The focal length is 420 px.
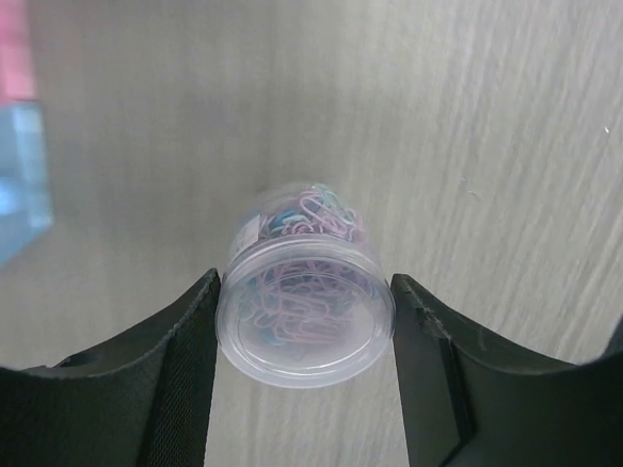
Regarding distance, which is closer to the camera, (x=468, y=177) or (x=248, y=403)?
(x=468, y=177)

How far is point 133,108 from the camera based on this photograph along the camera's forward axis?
22.1 centimetres

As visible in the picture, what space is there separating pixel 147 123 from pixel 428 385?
195 mm

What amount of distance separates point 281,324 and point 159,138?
0.463ft

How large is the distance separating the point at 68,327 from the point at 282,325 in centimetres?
21.5

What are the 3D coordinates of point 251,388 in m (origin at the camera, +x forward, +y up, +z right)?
(0.300, -0.111, -0.043)

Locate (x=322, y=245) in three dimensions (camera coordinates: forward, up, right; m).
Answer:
(0.131, -0.004, 0.004)

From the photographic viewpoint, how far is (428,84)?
0.210 m

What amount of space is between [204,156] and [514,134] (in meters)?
0.167

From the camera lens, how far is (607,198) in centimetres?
23.1

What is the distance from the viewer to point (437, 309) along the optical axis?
107mm

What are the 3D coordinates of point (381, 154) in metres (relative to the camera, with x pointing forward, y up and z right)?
(0.226, 0.043, 0.038)

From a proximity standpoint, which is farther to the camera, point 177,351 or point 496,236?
point 496,236

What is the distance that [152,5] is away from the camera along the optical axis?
20.0 cm

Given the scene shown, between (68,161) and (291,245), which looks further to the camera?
(68,161)

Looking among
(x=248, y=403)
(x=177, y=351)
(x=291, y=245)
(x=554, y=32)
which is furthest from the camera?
(x=248, y=403)

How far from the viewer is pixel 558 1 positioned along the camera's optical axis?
19.1cm

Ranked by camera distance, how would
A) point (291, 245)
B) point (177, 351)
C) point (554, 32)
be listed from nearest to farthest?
point (177, 351) → point (291, 245) → point (554, 32)

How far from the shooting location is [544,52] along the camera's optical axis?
0.201 m

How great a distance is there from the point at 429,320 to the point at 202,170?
0.171 meters

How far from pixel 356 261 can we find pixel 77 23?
0.607ft

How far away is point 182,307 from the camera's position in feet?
0.352

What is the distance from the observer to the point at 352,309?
0.450 feet
